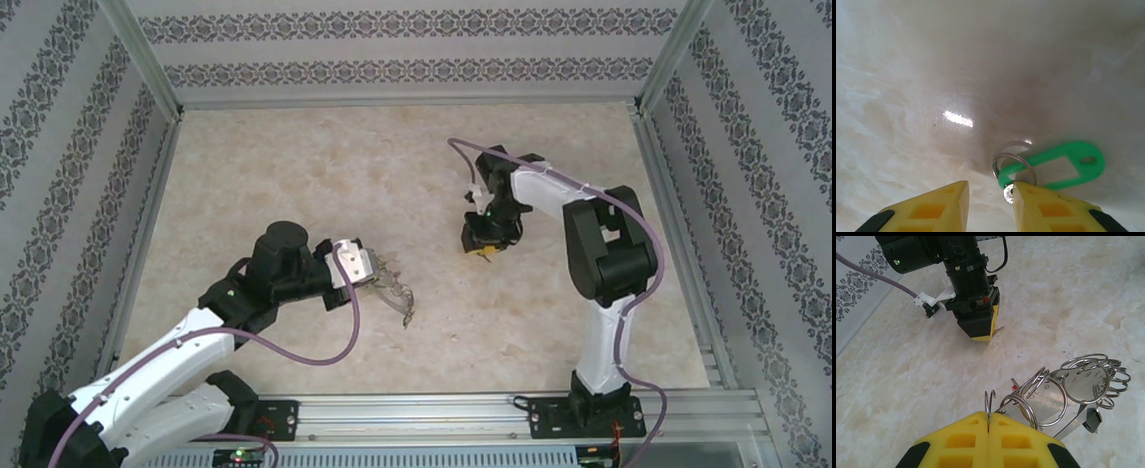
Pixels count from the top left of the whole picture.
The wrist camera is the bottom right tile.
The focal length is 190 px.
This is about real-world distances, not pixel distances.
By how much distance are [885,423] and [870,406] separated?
0.060m

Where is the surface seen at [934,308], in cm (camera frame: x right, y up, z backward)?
(-9.2, 7.9, -33.1)

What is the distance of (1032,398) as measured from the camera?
0.113 metres

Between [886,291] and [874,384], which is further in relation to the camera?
[886,291]

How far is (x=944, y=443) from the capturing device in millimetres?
65

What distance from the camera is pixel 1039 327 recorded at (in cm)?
35.2

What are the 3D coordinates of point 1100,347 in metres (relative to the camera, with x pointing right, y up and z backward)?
(0.175, 0.010, -0.293)

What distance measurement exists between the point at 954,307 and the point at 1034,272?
0.260m

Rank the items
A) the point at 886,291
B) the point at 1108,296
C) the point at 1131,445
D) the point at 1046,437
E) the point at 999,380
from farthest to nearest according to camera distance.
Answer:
the point at 886,291, the point at 1108,296, the point at 999,380, the point at 1131,445, the point at 1046,437

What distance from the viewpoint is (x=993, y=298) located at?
30.2cm

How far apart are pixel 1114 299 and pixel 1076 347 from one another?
124mm

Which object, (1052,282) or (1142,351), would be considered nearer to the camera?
(1142,351)

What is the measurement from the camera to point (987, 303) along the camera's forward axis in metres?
0.281

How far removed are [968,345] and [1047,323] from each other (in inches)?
6.15

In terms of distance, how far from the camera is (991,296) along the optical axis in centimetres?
28.8

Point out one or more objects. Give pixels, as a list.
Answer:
- keyring [988,402]

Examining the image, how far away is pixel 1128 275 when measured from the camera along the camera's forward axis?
35.6cm

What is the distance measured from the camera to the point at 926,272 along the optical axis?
0.627 m
